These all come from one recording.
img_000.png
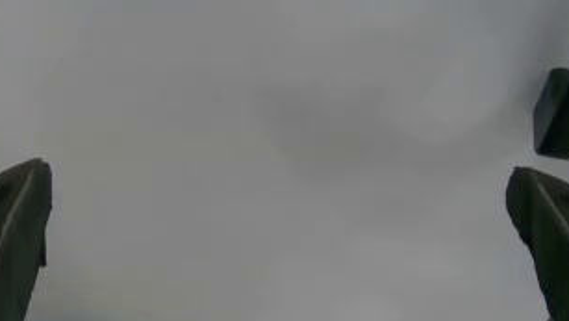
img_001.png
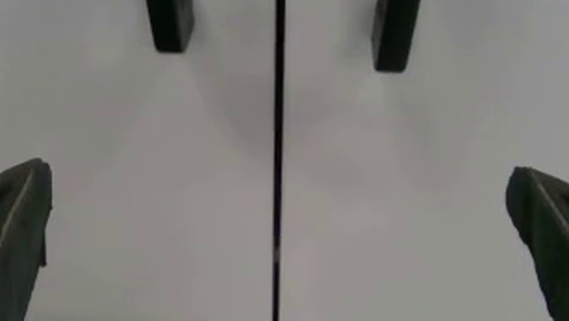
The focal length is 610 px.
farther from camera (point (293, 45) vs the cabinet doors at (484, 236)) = cabinet doors at (484, 236)
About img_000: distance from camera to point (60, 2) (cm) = 24.1
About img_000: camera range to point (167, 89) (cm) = 25.8
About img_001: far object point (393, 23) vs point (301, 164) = point (301, 164)
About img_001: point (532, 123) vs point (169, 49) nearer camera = point (169, 49)
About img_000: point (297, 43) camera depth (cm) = 22.3
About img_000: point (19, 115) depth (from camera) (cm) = 29.7
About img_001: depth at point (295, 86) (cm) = 24.6
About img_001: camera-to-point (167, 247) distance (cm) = 33.0
